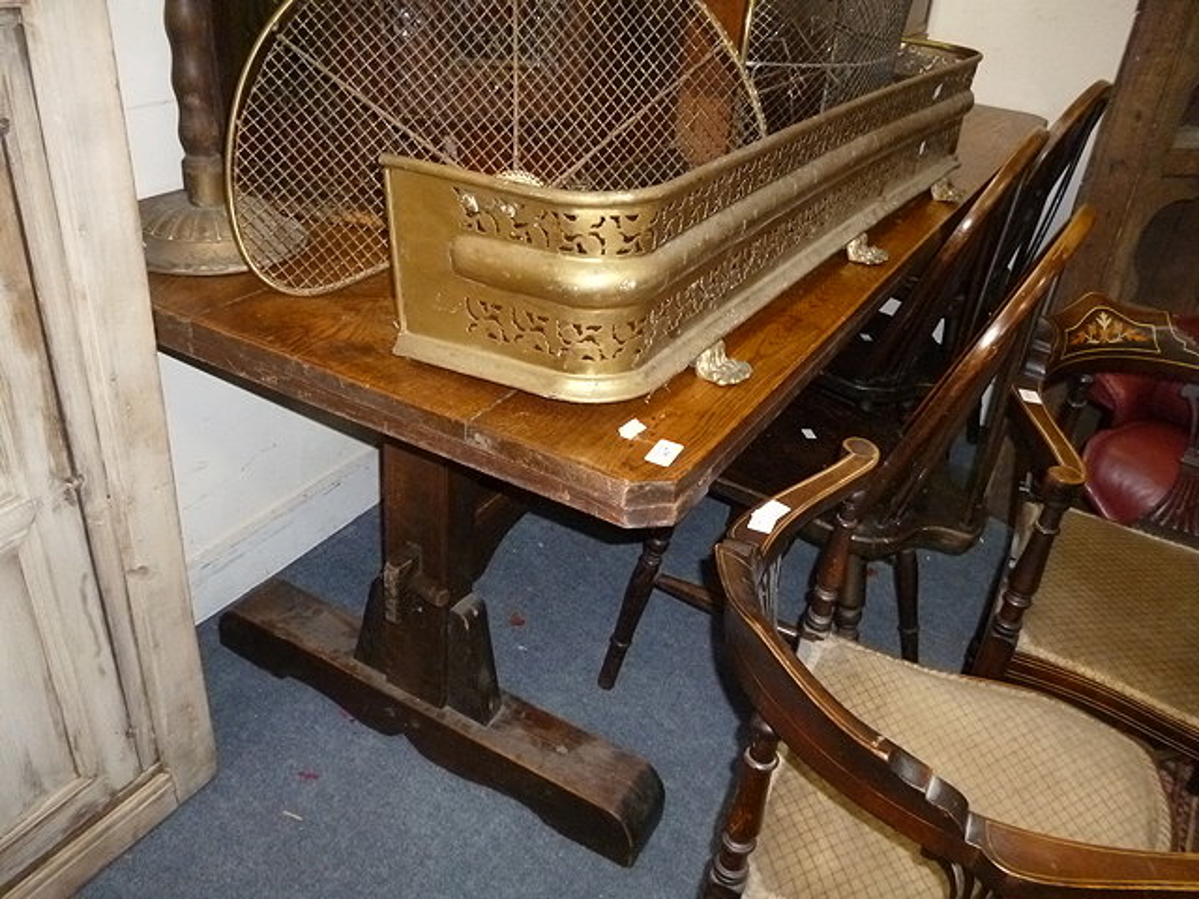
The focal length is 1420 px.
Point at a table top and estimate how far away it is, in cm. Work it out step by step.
Pixel: (562, 429)
Endpoints: (165, 347), (1042, 122)
Span in pixels = √((1042 − 165)² + (347 − 122)²) = 905 px
True span ≈ 122.8 cm
Distance = focal length × true span ÷ span in pixels = 1420 × 122.8 ÷ 905 = 192.7 cm
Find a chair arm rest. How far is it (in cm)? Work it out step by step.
Pixel: (1042, 431)
Endpoints: (1012, 384), (1080, 484)
Span in pixels = √((1080 − 1012)² + (484 − 384)²) = 121 px
True span ≈ 19.1 cm
Distance = focal length × true span ÷ span in pixels = 1420 × 19.1 ÷ 121 = 224.1 cm
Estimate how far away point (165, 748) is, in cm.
243.5
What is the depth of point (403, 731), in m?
2.65
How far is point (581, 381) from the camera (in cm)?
183.9
